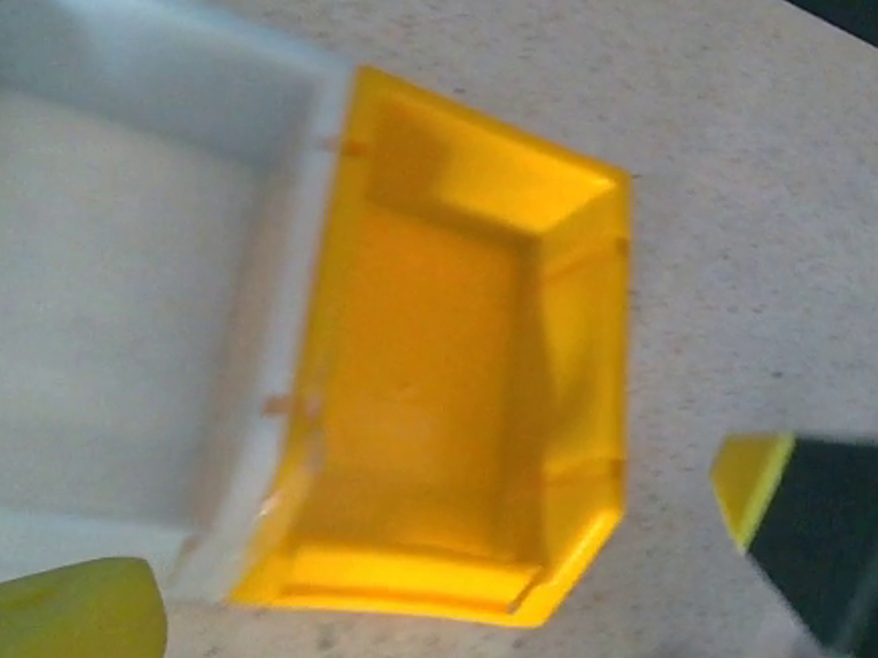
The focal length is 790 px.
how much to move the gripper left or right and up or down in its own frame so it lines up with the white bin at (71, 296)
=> left 16.9 centimetres, down 4.8 centimetres
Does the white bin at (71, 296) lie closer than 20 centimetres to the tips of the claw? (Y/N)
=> N
